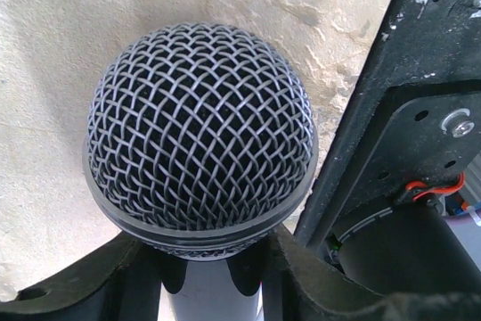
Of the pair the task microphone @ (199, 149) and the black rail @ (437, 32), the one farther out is the black rail.
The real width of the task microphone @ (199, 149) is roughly 58 mm.
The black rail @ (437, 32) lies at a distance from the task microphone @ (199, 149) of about 105 mm.
